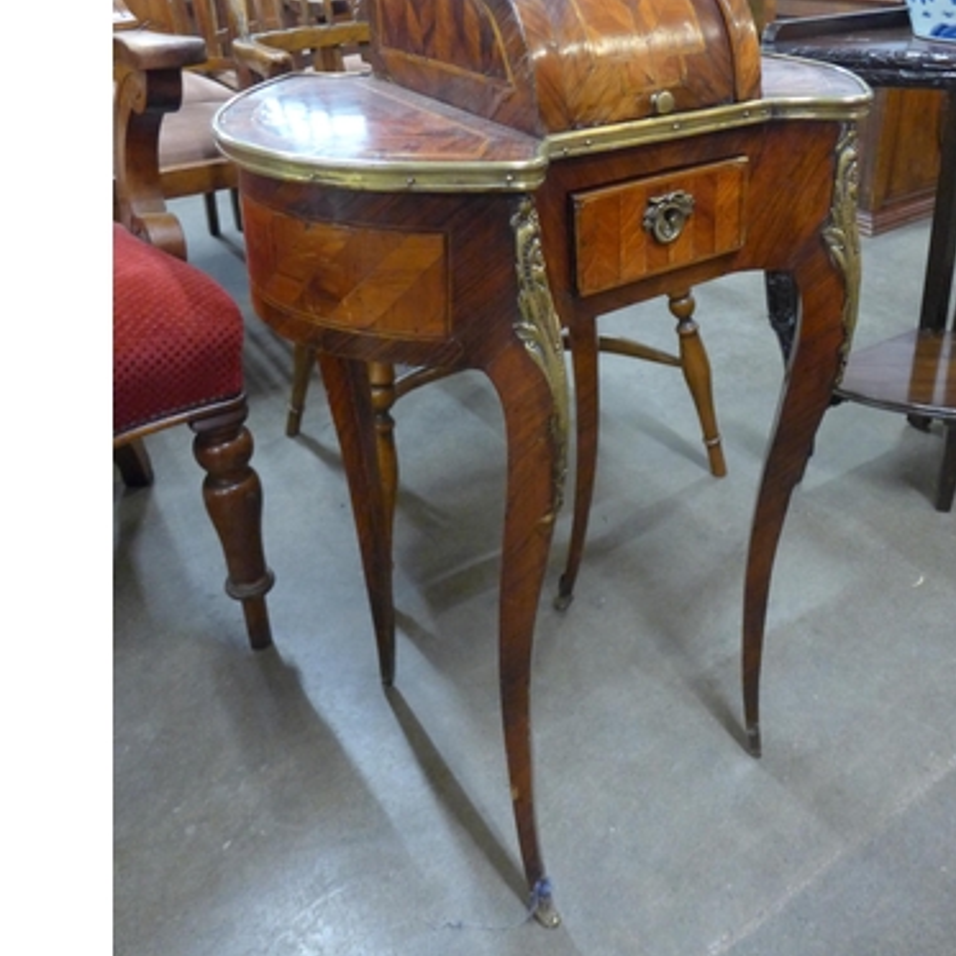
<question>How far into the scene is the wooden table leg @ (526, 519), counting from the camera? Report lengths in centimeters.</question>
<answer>around 112.3 centimeters</answer>
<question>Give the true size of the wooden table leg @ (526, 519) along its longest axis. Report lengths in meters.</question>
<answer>around 0.612 meters</answer>
